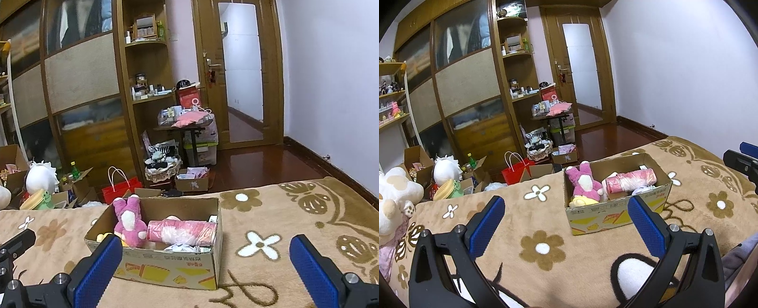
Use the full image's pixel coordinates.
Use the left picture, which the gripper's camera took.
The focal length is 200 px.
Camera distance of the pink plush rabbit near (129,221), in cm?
around 38.6 centimetres

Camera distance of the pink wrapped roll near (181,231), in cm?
around 34.1 centimetres

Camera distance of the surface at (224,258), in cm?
around 35.4 centimetres

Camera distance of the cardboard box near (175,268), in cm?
around 27.9 centimetres

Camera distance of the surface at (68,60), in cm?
around 121.6 centimetres

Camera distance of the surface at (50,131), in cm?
around 147.6 centimetres

